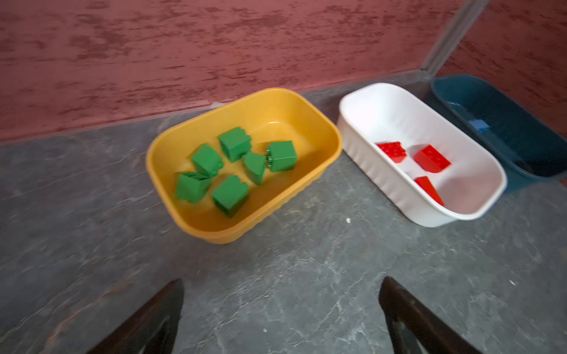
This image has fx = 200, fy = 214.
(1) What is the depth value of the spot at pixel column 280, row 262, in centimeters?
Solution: 25.6 cm
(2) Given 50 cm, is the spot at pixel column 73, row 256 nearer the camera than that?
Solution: Yes
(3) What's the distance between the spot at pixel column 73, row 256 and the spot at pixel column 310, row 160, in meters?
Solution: 0.334 m
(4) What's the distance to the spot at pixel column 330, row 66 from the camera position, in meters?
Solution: 0.466 m
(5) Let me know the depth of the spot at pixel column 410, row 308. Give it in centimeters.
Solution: 7.3 cm
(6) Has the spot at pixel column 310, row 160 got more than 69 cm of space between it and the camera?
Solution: No
